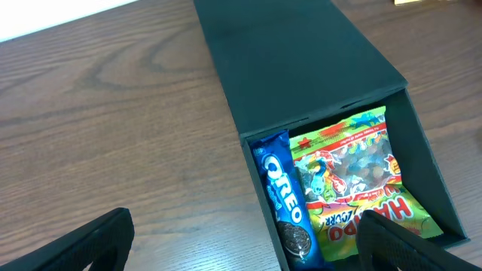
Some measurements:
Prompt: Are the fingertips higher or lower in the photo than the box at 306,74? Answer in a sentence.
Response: In the photo, the fingertips appear lower than the box at 306,74.

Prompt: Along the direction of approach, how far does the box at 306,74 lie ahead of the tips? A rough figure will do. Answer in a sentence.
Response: Only counting the approach direction, the box at 306,74 is forward of the fingertip plane by 9 inches.

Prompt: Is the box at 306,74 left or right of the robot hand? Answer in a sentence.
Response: Relative to the gripper, the box at 306,74 is on the right.

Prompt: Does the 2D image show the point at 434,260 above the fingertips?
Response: No.

